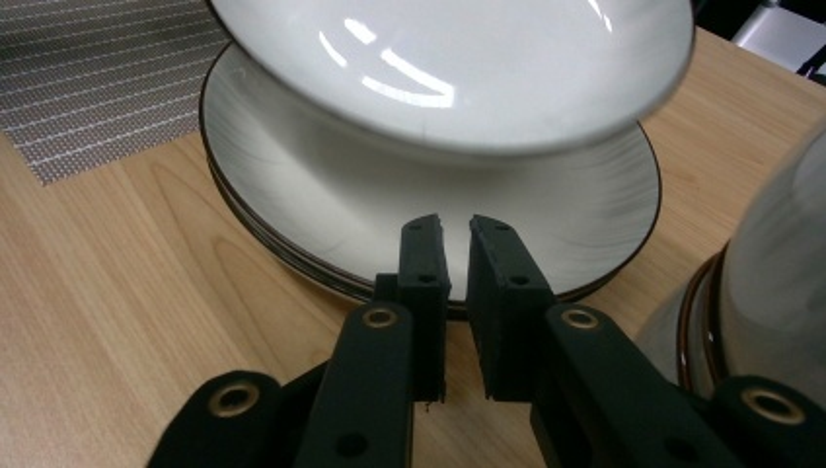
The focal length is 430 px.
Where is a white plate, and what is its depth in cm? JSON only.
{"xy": [332, 194], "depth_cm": 17.2}
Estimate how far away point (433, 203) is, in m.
0.18
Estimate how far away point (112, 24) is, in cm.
23.4
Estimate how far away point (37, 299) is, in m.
0.13
